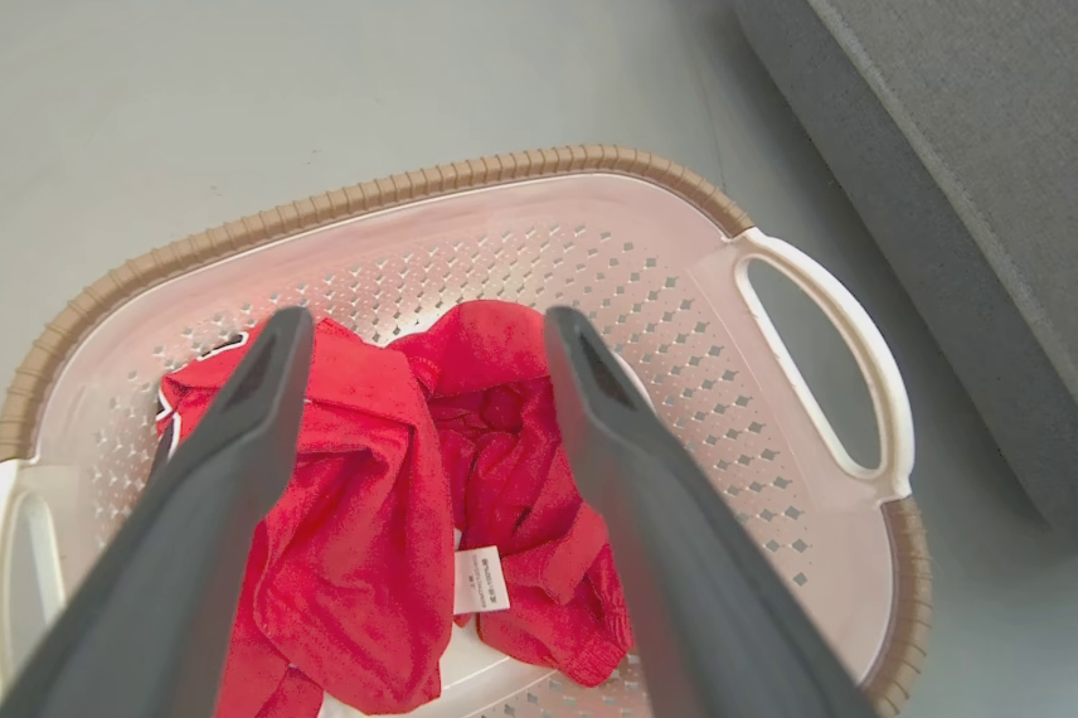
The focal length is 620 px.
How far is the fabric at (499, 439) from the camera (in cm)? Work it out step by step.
Actual size ≈ 17.6 cm
Edge pixels: (458, 306), (574, 679)
Size in pixels = √((574 − 458)² + (679 − 306)²) = 391 px
Distance from the camera = focal length × actual size ÷ size in pixels = 620 × 17.6 ÷ 391 = 27.9 cm
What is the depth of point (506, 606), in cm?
26.0
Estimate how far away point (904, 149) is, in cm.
35.0
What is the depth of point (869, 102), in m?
0.364
